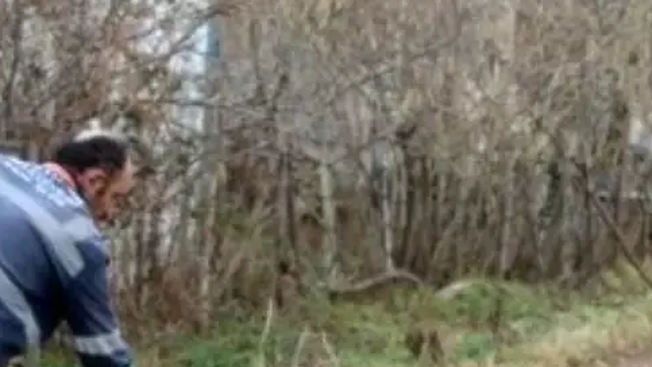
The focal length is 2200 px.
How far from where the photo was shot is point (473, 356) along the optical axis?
13.7 m

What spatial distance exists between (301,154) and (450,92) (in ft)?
7.13

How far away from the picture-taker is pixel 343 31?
554 inches

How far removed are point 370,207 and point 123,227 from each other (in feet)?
11.8

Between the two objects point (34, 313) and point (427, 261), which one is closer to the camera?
point (34, 313)

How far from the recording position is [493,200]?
1640 centimetres

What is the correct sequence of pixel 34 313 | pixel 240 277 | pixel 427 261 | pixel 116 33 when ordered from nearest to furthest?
pixel 34 313 → pixel 116 33 → pixel 240 277 → pixel 427 261

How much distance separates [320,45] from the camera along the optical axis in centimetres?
1376

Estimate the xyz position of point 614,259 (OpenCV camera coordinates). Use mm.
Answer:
(2362, 624, 17868)

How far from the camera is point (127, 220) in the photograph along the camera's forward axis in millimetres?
12067

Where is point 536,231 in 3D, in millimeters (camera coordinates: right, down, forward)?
(1624, 370, 16890)

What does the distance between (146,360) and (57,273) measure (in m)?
5.74

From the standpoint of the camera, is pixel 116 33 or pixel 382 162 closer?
pixel 116 33

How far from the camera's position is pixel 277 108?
520 inches

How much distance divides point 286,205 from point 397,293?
1692 mm

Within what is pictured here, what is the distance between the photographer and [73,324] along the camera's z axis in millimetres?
6316

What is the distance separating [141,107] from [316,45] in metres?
2.51

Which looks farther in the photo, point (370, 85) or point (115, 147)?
point (370, 85)

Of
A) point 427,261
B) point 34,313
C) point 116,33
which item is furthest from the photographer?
point 427,261

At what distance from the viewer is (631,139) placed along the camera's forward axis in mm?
18479

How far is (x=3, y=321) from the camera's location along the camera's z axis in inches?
242

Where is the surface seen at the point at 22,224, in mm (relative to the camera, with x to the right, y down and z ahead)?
(-847, 115, 6181)

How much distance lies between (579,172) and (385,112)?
2661 millimetres
